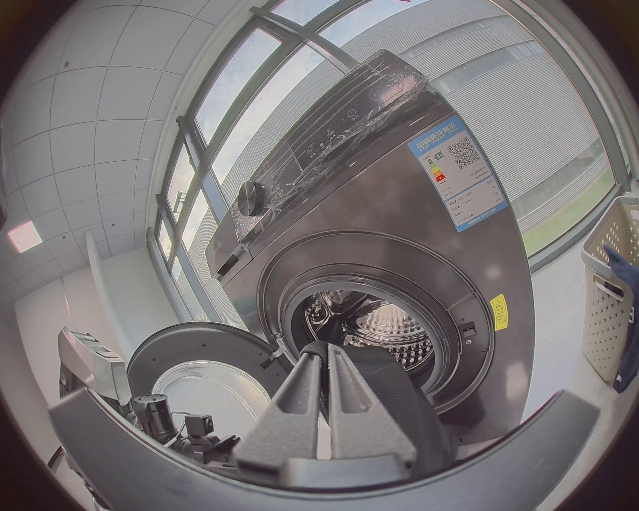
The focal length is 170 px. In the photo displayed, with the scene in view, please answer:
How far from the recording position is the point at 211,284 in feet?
6.868

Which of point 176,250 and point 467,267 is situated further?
point 176,250

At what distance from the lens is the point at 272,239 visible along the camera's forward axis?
0.919 feet

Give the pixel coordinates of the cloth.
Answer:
(399,406)

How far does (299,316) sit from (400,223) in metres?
0.297

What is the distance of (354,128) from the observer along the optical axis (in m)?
0.162

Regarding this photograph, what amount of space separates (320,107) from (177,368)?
54.1 cm

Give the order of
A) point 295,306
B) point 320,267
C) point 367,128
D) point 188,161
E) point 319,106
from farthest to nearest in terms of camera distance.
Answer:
point 188,161, point 295,306, point 320,267, point 319,106, point 367,128

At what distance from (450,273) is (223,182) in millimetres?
1821

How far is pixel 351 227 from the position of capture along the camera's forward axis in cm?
21.2

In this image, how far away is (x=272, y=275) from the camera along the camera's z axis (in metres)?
0.325

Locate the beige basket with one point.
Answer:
(615,293)

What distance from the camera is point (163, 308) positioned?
2.651 m

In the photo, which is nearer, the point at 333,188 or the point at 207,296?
the point at 333,188

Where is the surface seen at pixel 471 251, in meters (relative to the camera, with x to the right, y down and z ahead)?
(0.166, -0.005, 0.151)

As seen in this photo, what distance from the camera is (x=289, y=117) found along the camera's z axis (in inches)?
39.07

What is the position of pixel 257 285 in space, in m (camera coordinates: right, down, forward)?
(-0.129, 0.063, 0.345)

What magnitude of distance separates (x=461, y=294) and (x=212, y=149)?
6.594 ft

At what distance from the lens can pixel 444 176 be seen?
144mm
